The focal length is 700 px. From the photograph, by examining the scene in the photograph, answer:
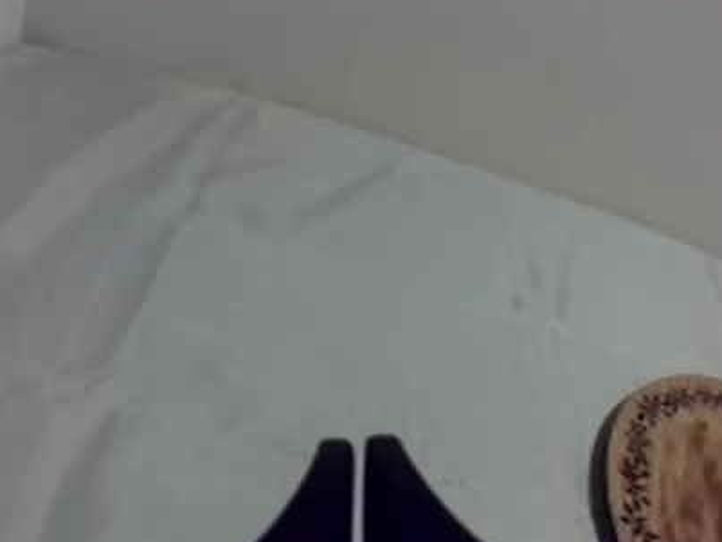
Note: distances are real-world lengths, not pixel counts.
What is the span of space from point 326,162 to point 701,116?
361 mm

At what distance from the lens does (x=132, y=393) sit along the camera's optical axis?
13.58 inches

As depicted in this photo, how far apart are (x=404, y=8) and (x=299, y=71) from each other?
11.6 centimetres

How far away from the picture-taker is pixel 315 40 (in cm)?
62.3

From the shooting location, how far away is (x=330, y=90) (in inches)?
25.36

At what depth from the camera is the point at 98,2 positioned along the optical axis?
626mm

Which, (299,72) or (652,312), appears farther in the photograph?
(299,72)

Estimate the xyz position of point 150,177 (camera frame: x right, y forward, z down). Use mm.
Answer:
(-157, 503, -71)

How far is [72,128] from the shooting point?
0.532 metres

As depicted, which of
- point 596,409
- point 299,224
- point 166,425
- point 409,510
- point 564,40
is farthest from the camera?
point 564,40

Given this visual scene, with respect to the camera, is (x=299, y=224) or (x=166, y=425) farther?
(x=299, y=224)

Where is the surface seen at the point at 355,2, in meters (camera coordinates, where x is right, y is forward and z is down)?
(-0.004, 0.601, -0.244)

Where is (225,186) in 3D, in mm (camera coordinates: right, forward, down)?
(-102, 519, -64)

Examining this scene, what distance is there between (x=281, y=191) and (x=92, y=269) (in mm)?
171

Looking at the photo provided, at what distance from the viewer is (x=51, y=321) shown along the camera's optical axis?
0.370 meters

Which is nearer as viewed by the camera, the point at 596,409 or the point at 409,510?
the point at 409,510

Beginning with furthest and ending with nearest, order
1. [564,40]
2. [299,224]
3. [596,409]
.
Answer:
[564,40], [299,224], [596,409]

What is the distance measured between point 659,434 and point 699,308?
0.215 metres

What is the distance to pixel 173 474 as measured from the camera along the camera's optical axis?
313 millimetres

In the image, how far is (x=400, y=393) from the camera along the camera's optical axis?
0.394m

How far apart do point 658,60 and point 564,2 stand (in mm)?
103

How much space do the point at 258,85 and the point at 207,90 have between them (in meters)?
0.049

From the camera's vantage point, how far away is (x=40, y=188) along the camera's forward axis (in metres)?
0.463
